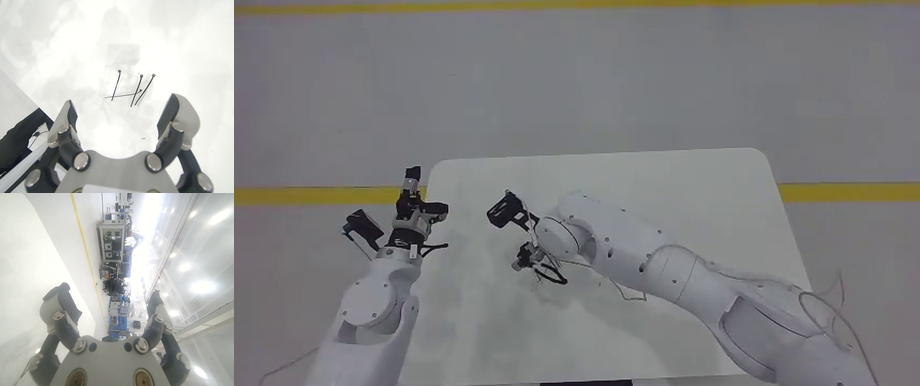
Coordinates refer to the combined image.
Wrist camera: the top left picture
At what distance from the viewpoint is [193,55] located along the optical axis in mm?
176

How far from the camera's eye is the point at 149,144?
0.887 feet

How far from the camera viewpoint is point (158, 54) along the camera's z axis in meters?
0.19

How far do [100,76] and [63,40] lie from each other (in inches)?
4.55

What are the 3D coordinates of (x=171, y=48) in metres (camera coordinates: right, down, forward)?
(0.105, -0.093, 0.180)

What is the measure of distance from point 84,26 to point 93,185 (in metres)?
0.25

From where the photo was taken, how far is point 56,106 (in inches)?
11.42

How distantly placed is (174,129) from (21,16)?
1.187 feet

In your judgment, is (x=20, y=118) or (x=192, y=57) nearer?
(x=192, y=57)

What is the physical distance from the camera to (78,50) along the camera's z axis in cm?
21.8

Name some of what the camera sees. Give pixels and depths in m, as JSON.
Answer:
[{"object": "table", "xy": [177, 30], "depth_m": 0.169}]

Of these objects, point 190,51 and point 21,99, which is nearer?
point 190,51

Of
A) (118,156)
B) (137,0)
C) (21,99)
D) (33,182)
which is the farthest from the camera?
(21,99)

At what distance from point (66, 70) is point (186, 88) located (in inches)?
11.08

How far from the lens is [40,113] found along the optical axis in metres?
0.85

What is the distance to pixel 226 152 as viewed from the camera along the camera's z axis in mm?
228

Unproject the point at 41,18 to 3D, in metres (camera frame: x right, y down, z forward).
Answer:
(-0.167, -0.173, 0.208)

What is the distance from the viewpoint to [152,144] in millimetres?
268
